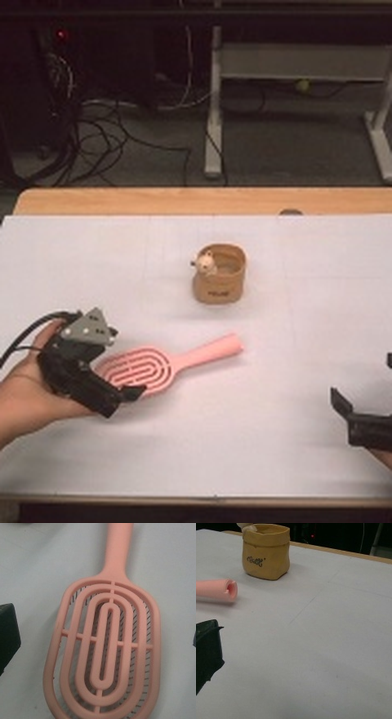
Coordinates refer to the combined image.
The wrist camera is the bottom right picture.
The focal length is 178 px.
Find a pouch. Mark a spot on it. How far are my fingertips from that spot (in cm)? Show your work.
Where the fingertips would meet: pixel (306, 631), depth ≈ 11.2 cm
Pouch: pixel (265, 551), depth ≈ 27.7 cm
Forward = object depth - fingertip depth = 27.7 - 11.2 = 16.5 cm
Right of the fingertips ≈ -5.1 cm
Down from the fingertips ≈ -11.6 cm
Total distance = sqrt(forward^2 + right^2 + down^2) = sqrt(16.5^2 + (-5.1)^2 + (-11.6)^2) = 20.8 cm
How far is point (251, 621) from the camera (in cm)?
22.1
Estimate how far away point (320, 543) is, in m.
1.822
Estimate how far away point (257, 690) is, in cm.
15.0
